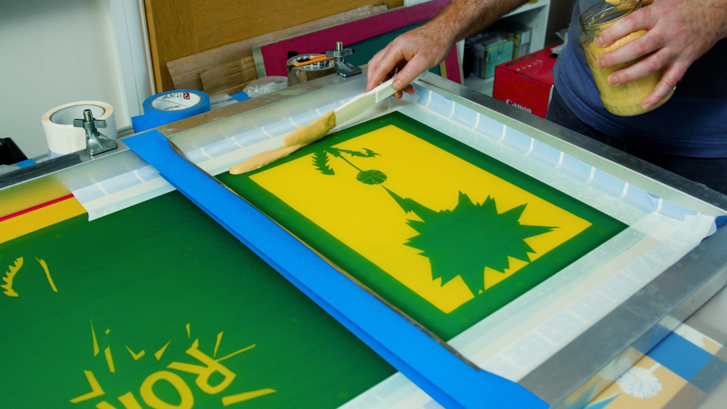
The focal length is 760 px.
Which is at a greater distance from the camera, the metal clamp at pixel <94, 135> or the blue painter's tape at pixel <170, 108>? blue painter's tape
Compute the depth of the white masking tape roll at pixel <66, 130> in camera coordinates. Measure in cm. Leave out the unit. 107.1
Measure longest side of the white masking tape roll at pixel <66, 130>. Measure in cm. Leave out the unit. 10.3
